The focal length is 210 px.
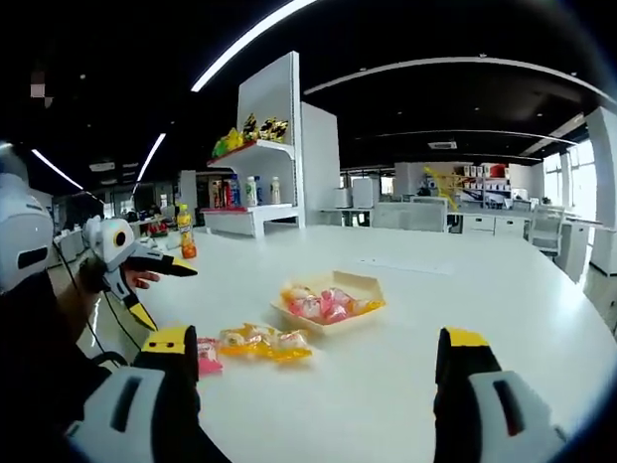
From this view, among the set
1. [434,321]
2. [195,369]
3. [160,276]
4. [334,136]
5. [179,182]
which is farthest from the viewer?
[179,182]

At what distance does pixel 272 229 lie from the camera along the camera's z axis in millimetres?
1414

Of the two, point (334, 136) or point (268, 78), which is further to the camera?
point (334, 136)

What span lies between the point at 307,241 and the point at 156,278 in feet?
2.345

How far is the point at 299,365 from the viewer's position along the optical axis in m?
0.235

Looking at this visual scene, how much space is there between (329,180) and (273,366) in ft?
11.187

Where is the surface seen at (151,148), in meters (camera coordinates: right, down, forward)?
(-4.075, -2.117, 3.957)

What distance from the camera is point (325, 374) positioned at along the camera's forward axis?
216mm

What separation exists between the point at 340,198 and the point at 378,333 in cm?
267.1

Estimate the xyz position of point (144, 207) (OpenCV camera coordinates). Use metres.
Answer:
(-5.093, -0.740, 4.992)

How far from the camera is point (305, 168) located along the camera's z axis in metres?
3.016

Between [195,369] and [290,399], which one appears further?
[290,399]

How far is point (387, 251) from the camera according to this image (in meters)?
0.718

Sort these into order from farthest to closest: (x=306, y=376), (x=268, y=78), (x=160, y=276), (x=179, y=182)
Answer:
1. (x=179, y=182)
2. (x=268, y=78)
3. (x=160, y=276)
4. (x=306, y=376)

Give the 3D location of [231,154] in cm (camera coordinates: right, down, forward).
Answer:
(-49.4, -49.2, 121.8)

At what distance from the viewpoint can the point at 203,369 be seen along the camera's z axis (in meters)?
0.205

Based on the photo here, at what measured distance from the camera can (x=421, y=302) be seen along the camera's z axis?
354 mm

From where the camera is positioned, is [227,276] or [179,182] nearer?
[227,276]

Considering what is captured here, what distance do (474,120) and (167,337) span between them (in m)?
5.188

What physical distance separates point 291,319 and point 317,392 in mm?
146

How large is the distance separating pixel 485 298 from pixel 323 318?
34.6 cm

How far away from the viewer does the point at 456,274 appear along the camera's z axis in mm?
447

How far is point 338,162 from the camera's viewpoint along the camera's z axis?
3680mm
